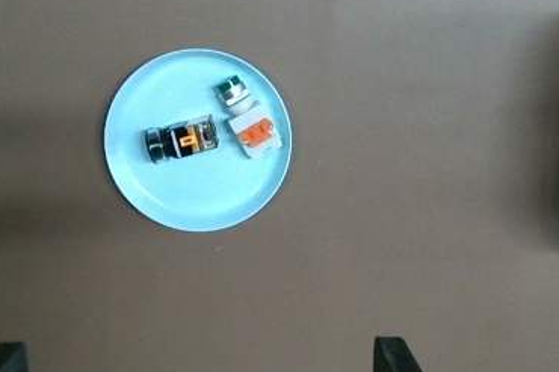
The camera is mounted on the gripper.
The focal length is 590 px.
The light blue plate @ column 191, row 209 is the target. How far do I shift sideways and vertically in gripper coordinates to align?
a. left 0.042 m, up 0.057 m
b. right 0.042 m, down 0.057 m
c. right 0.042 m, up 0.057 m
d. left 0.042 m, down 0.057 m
d.

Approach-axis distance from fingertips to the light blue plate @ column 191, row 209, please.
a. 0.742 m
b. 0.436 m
b.

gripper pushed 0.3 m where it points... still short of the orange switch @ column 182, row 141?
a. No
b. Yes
b.

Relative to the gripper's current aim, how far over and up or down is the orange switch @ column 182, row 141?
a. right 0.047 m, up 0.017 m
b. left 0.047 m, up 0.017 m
b.

